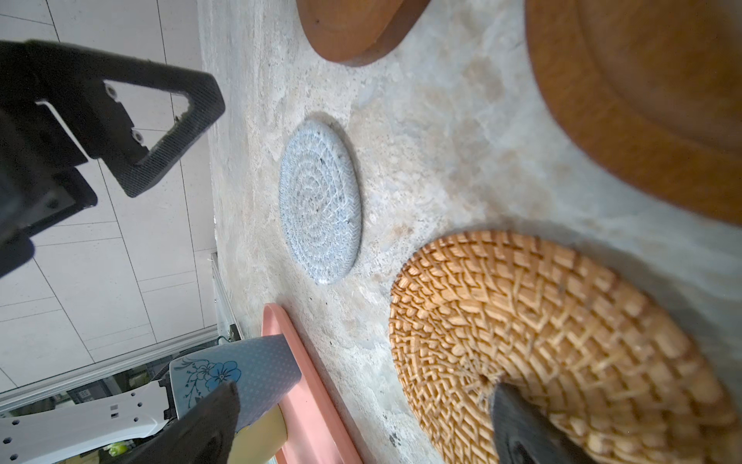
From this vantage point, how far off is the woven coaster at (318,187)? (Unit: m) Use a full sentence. Looking through the camera, the woven coaster at (318,187) is about 0.171 m away.
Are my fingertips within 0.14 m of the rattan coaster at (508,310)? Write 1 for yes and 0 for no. 1
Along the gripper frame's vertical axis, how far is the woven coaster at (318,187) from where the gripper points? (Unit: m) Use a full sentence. The TCP, moving up or down in the tool frame to center on the woven coaster at (318,187), needs to go 0.044 m up.
